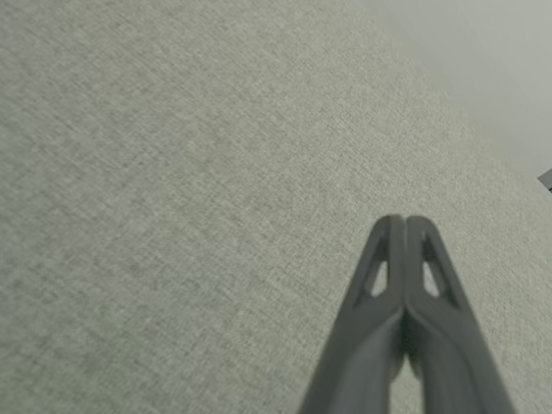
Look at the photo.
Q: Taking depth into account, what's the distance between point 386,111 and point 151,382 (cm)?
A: 20.6 cm.
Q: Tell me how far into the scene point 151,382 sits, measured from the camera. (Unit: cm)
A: 15.6 cm.
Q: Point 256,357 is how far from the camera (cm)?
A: 17.3 cm.
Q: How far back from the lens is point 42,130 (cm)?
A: 18.1 cm.
